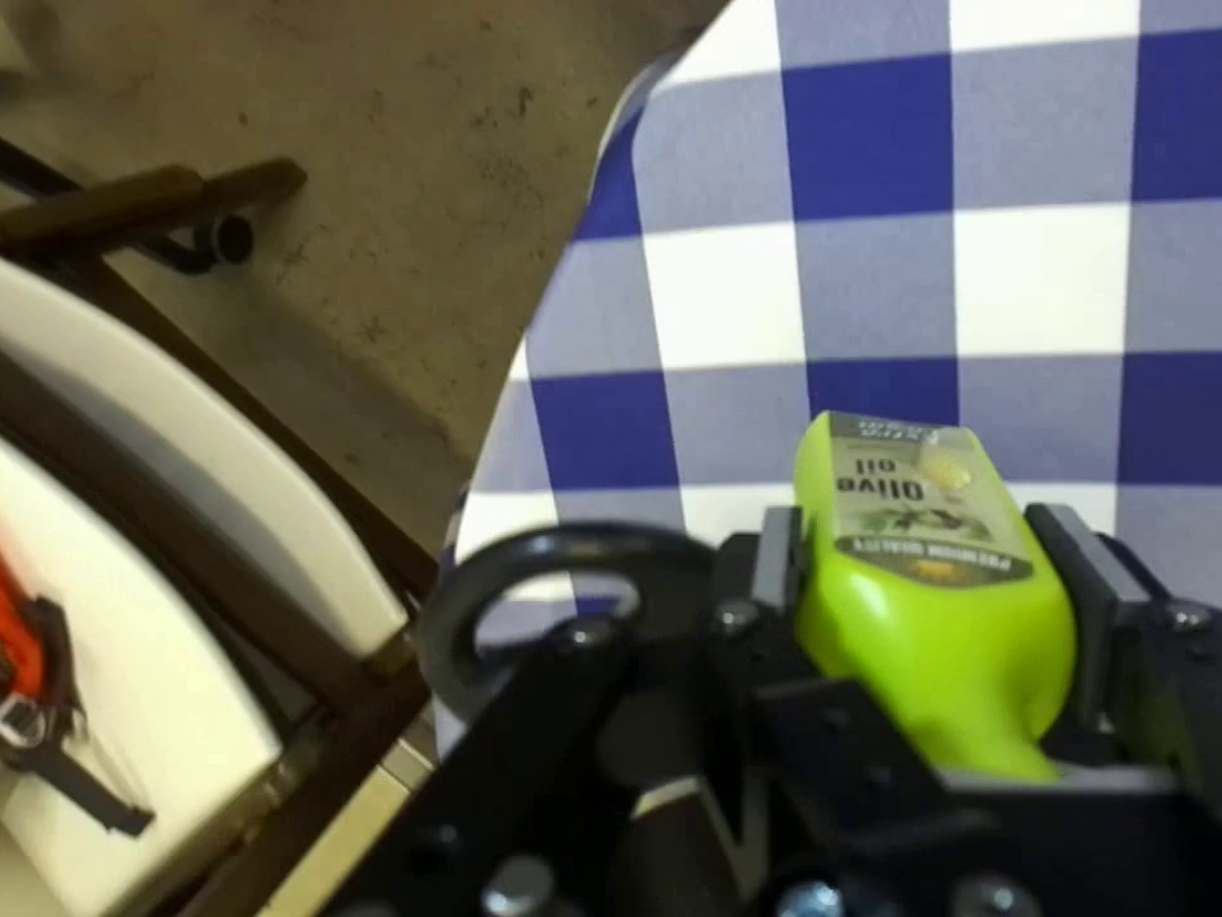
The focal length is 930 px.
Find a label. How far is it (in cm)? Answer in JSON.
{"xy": [920, 517], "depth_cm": 15.7}
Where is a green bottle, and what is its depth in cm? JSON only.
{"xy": [937, 619], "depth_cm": 13.3}
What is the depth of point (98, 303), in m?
0.796
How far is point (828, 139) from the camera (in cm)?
24.5
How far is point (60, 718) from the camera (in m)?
0.653
